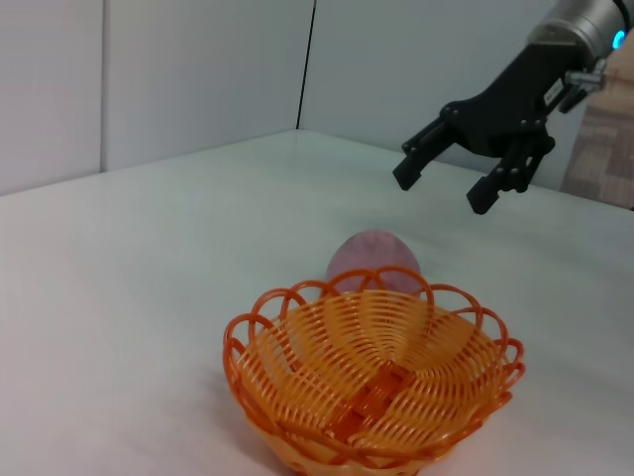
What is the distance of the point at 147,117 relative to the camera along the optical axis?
55.6 centimetres

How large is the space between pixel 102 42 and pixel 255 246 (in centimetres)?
20.6

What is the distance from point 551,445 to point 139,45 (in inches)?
17.13

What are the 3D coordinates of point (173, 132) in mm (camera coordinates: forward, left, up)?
(599, 135, 107)

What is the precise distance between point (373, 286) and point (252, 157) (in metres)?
0.37

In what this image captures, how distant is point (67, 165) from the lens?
494 mm

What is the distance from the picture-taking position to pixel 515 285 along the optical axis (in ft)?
1.49

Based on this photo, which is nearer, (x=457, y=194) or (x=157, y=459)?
(x=157, y=459)

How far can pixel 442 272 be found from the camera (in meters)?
0.46

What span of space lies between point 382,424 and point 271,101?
1.796ft

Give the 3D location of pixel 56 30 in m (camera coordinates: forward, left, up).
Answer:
(0.440, 0.183, 0.152)

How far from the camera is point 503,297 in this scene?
0.43 meters

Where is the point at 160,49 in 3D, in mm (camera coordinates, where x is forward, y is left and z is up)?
(543, 133, 171)

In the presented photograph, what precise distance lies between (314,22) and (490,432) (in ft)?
2.05

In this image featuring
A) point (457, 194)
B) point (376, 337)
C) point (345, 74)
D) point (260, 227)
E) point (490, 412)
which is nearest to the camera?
point (490, 412)

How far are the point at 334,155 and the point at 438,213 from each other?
0.20 meters

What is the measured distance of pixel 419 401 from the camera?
0.29 meters

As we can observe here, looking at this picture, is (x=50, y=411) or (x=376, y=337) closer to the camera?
(x=50, y=411)

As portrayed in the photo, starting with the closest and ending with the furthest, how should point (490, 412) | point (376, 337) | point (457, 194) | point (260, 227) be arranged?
point (490, 412)
point (376, 337)
point (260, 227)
point (457, 194)

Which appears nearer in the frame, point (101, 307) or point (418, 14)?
point (101, 307)

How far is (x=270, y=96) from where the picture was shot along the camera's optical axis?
74.3 centimetres

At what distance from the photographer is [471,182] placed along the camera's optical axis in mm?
711

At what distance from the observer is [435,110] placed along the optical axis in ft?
2.50
